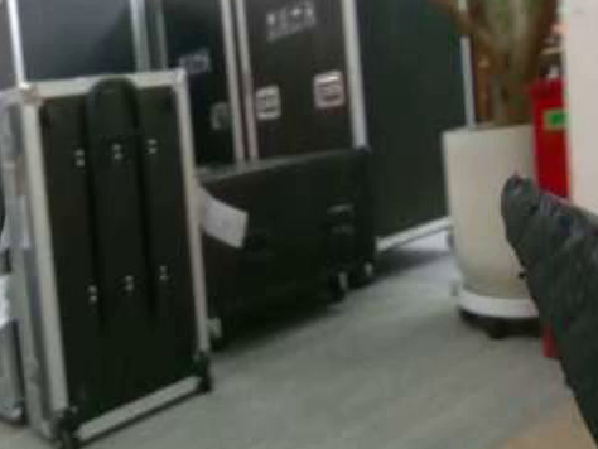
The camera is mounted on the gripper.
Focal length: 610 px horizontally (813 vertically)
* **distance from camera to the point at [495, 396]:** 4.8 feet
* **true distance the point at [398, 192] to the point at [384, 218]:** 0.4 feet
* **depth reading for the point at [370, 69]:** 8.4 feet
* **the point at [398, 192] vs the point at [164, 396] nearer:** the point at [164, 396]
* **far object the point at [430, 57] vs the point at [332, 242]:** the point at [430, 57]
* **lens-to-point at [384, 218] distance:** 8.6 feet
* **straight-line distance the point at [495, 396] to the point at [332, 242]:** 3.1 feet
